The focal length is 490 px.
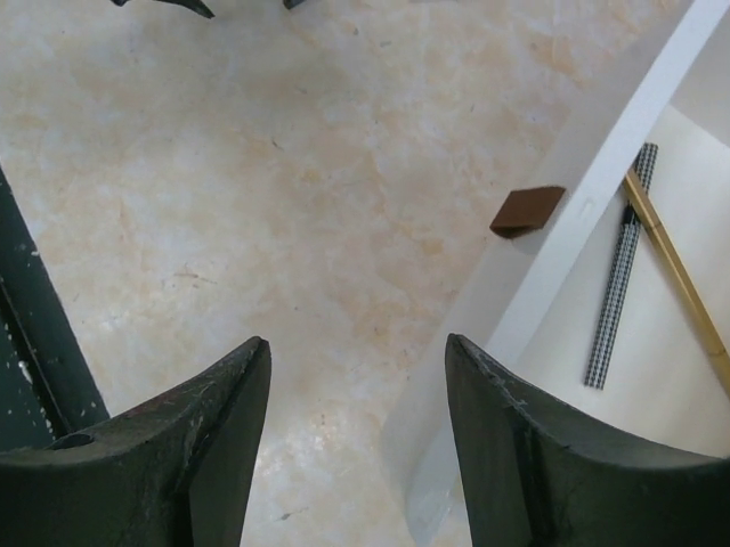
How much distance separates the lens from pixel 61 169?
37.0cm

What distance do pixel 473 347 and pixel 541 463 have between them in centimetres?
5.7

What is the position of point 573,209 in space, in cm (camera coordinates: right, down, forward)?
(7.8, -2.4, 18.2)

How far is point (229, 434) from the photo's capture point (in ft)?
0.331

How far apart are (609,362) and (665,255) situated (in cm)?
6.1

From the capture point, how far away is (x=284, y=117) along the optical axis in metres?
0.396

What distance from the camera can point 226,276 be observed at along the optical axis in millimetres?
381

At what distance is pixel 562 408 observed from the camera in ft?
0.299

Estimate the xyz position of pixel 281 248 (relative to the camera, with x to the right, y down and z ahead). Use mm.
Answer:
(-66, -19, 389)

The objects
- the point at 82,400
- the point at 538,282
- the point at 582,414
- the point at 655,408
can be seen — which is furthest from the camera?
the point at 82,400

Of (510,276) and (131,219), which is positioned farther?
(131,219)

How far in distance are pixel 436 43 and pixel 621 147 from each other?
0.912 feet

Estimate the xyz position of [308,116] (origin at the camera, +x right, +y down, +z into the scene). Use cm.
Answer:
(-4.5, -12.6, 39.9)

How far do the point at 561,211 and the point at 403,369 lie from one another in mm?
239

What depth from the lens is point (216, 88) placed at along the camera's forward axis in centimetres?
39.0

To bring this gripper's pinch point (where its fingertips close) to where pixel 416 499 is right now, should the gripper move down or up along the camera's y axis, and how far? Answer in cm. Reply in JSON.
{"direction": "down", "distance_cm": 5.5}

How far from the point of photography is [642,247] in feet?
0.826

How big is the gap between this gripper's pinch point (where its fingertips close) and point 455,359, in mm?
31

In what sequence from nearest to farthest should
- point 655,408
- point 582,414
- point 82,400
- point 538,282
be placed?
point 582,414 < point 538,282 < point 655,408 < point 82,400

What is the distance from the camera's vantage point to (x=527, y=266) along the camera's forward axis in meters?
0.183

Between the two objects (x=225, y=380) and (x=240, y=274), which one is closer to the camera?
(x=225, y=380)

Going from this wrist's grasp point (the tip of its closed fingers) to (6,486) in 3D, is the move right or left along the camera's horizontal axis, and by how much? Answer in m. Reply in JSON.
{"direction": "left", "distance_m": 0.029}

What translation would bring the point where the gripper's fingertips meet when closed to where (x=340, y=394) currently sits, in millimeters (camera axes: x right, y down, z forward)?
(-17, 74, 238)

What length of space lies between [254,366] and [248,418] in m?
0.013

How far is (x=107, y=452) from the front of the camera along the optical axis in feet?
0.211

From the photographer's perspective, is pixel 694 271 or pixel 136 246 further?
pixel 136 246

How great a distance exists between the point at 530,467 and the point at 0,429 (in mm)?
402
